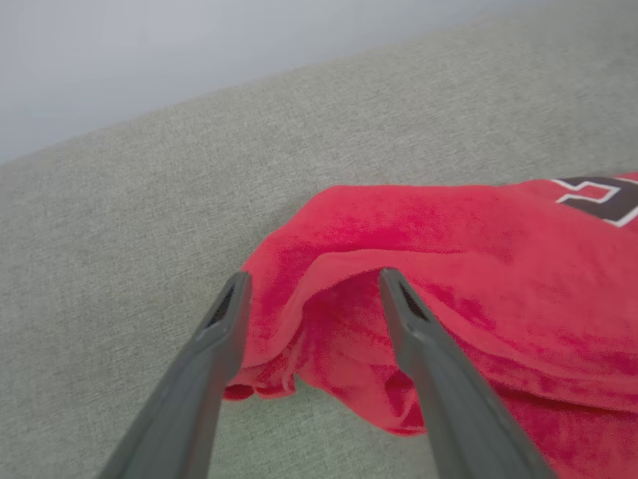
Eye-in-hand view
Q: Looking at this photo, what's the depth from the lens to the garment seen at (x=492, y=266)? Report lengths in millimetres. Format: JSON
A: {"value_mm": 148}
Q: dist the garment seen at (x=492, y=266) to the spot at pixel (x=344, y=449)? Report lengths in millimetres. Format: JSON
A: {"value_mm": 113}
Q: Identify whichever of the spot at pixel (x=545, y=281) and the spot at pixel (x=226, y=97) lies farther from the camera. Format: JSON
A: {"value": "spot at pixel (x=226, y=97)"}
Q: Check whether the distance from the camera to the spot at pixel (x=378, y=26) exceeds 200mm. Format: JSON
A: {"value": true}
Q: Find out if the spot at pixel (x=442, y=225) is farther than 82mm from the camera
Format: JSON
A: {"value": true}
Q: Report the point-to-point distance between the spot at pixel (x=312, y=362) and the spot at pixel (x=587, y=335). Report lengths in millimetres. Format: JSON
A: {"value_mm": 119}
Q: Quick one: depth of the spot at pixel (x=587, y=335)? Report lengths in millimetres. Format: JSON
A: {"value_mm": 136}
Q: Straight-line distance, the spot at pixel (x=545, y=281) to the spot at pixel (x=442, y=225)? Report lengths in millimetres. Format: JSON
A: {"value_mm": 52}
